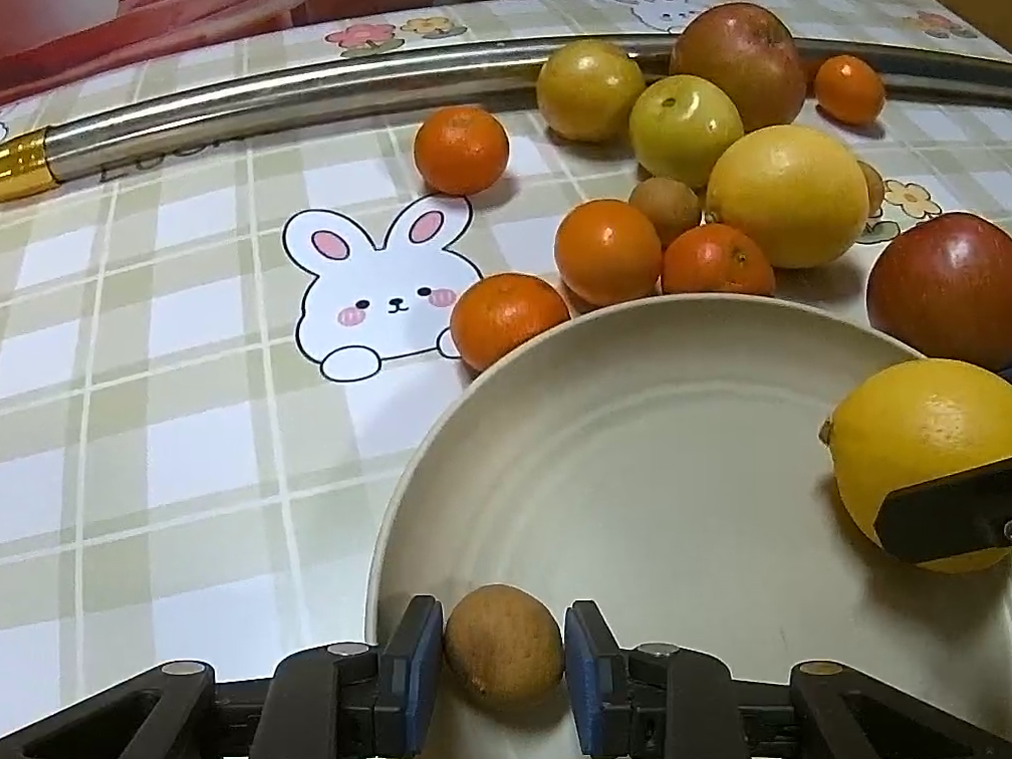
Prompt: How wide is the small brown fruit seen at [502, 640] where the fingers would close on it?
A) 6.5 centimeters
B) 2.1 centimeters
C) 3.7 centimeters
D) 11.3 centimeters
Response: B) 2.1 centimeters

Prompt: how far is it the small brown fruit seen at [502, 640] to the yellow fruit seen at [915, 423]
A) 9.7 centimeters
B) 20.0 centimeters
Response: A) 9.7 centimeters

